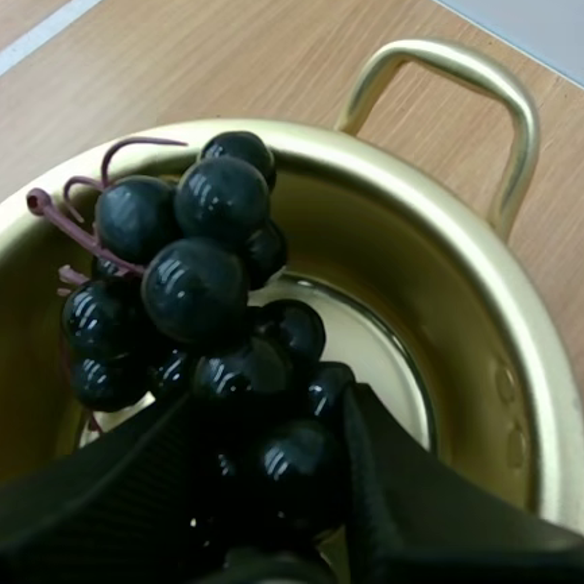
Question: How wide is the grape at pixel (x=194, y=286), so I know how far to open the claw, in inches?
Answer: 0.8 inches

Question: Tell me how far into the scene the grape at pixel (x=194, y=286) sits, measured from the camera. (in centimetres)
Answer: 9.7 centimetres

